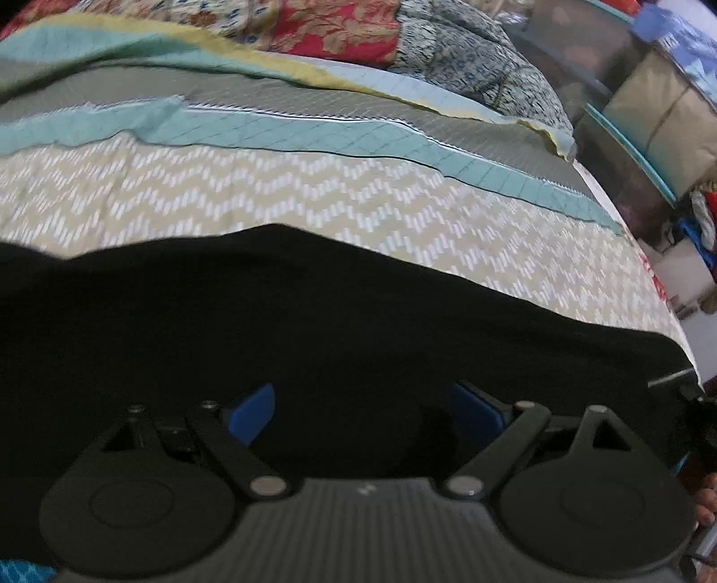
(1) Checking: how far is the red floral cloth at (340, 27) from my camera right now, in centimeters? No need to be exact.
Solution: 40cm.
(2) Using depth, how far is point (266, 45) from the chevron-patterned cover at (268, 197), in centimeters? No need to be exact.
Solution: 36cm.
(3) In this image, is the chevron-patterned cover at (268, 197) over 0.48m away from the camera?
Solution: No.
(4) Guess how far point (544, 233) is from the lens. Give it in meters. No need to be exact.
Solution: 0.36m.
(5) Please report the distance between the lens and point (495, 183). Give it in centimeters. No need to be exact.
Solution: 39cm.
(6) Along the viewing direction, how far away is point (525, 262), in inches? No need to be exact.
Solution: 12in.
